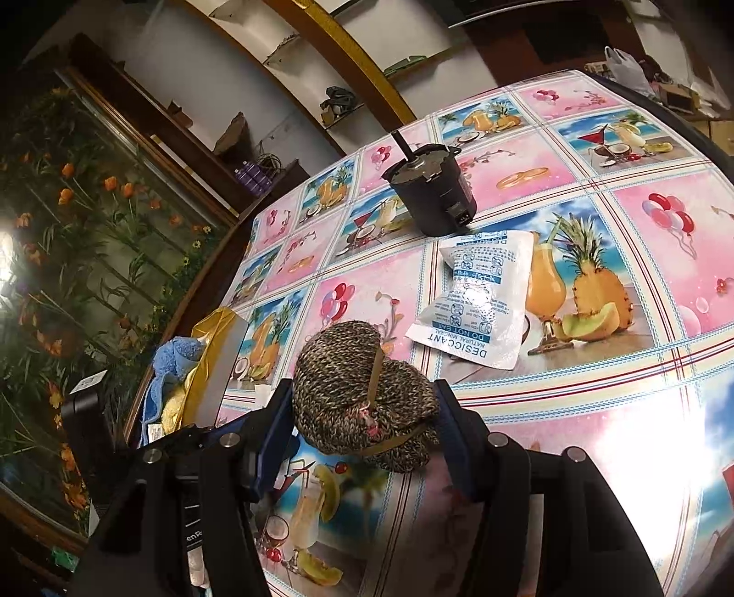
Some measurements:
camera-to-point at 212,213 distance - 49.0 inches
real distance the point at 212,213 to the point at 275,80 - 29.5 inches
the point at 380,552 z distance from camera - 4.1 inches
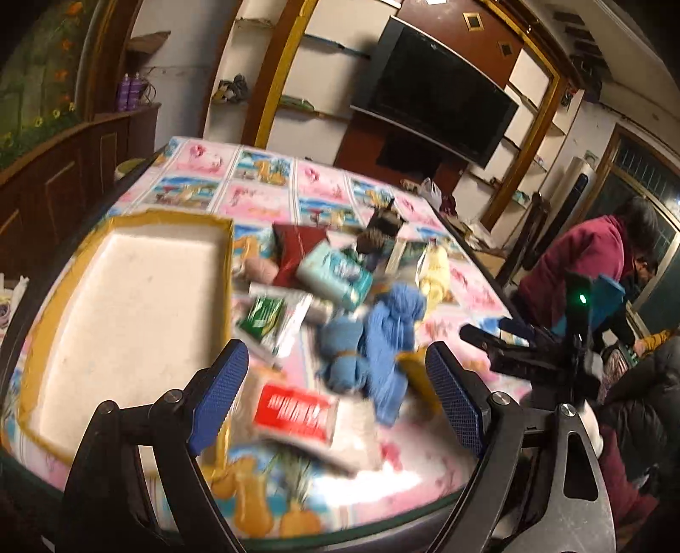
camera-to-point at 443,93 distance - 50.4 inches
real distance the point at 268,227 to the point at 443,93 - 64.1 inches
the point at 311,314 z distance from camera - 10.7 inches
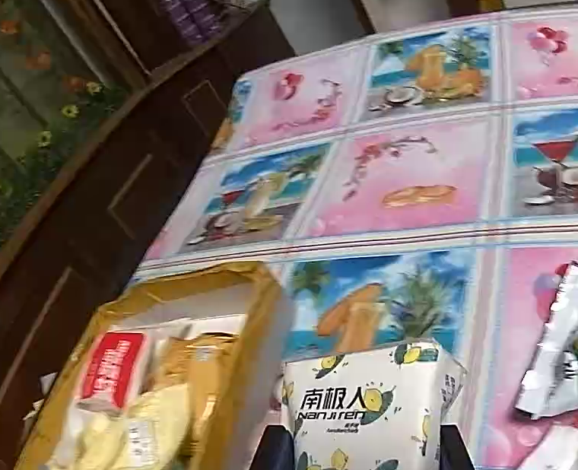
camera-to-point at 23,134 distance - 41.3 inches
real distance the point at 277,227 to the point at 88,68 - 44.3 inches
the point at 277,227 z distance from camera - 14.3 inches
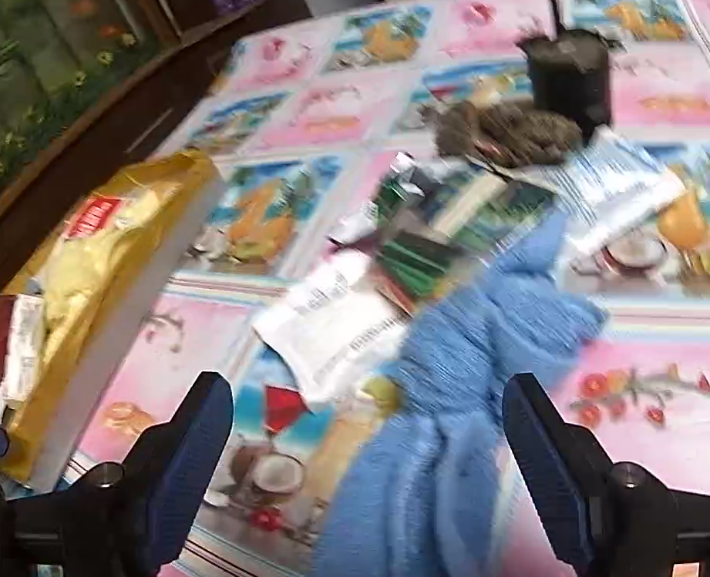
camera-to-point at 419,229 distance - 9.1 inches
real distance the point at 79,22 to the point at 193,437 - 57.0 inches
the point at 336,478 z distance from camera - 7.2 inches
